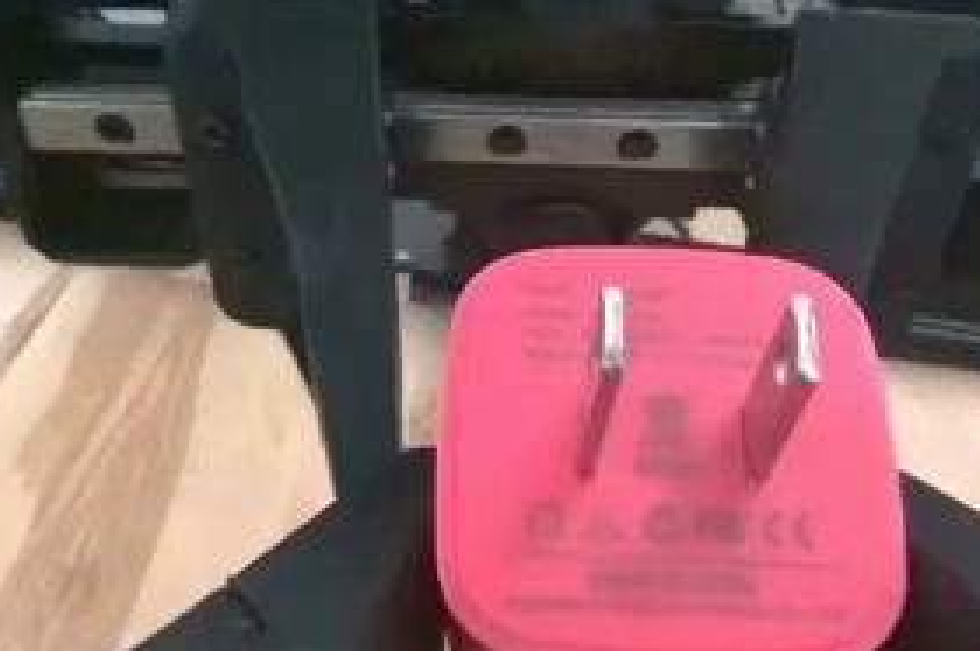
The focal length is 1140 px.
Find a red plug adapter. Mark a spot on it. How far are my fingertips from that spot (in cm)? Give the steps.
Where the fingertips would meet: at (636, 492), depth ~ 10.9 cm
Red plug adapter: at (673, 561), depth ~ 8.0 cm
Forward = object depth - fingertip depth = 8.0 - 10.9 = -2.9 cm
Right of the fingertips ~ 0.0 cm
Down from the fingertips ~ 0.0 cm
Distance = sqrt(forward**2 + right**2 + down**2) = sqrt((-2.9)**2 + 0.0**2 + 0.0**2) = 2.9 cm
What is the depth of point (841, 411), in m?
0.087
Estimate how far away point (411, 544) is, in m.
0.084
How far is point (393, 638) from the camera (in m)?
0.078
